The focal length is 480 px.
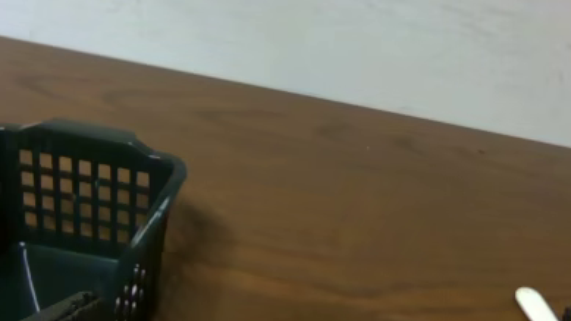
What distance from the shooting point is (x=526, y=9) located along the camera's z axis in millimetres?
513

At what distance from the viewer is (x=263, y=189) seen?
1.402 feet

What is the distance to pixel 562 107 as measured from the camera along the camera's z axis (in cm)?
56.7

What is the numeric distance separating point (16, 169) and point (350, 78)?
38.6 centimetres

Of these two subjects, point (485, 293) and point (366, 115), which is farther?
point (366, 115)

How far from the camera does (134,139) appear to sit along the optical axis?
0.940 feet

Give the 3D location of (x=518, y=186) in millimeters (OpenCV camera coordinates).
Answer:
(253, 29, 493)

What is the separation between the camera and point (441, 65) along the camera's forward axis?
0.561 m

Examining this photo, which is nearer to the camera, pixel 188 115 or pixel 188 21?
pixel 188 115

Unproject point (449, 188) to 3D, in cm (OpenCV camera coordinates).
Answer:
(16.8, 2.8, 47.1)

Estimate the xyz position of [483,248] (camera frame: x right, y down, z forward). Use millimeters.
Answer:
(171, 76, 395)

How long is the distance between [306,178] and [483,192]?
0.610 feet

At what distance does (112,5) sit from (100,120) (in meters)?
0.167

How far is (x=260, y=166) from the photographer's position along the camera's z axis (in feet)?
1.512

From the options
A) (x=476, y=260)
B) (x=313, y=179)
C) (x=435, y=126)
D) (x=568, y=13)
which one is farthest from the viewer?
(x=435, y=126)

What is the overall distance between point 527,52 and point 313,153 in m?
0.287

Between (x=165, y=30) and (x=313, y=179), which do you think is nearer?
(x=313, y=179)

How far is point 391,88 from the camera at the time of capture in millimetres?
584

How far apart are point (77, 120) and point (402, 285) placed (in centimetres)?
34.9

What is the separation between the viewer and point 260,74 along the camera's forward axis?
59.8 cm

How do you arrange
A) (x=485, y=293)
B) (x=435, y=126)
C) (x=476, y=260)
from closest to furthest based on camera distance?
(x=485, y=293), (x=476, y=260), (x=435, y=126)

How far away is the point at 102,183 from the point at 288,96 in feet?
1.132

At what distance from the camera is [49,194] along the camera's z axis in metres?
0.310
